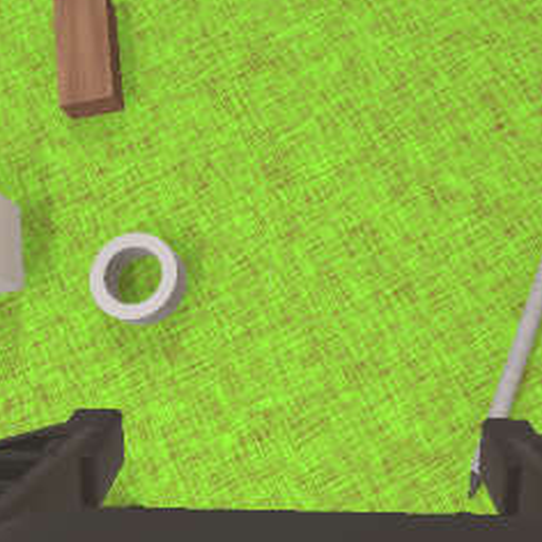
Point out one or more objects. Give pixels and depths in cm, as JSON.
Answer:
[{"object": "pen", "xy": [524, 338], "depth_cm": 32.9}]

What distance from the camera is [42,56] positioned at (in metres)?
0.43

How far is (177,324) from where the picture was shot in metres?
0.37

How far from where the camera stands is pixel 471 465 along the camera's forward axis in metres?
0.32

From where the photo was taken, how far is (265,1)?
41.3cm
